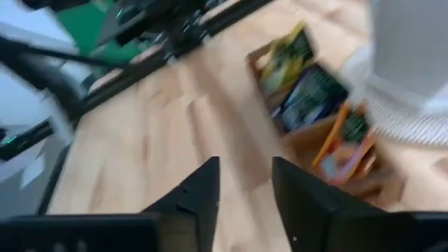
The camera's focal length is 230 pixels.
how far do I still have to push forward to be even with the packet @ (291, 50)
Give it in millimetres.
215
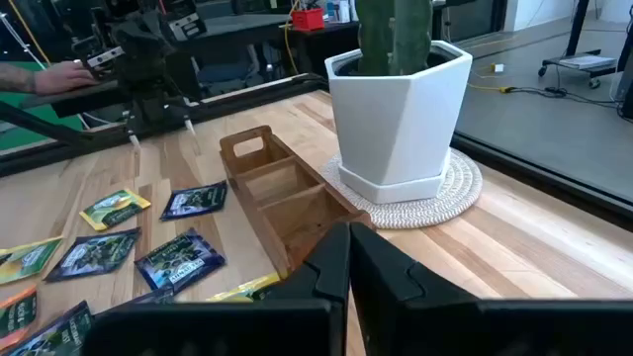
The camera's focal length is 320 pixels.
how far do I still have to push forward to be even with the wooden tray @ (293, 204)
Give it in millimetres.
182
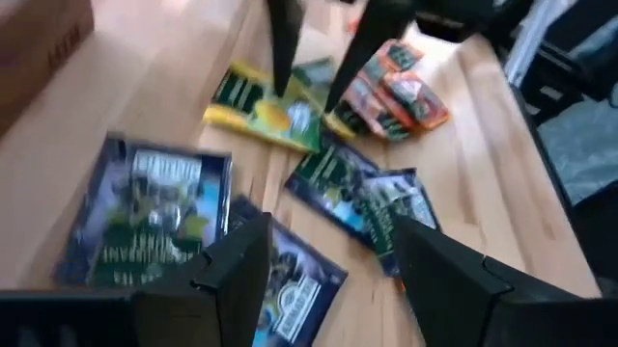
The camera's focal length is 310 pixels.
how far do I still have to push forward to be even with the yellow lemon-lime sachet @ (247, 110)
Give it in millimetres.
116
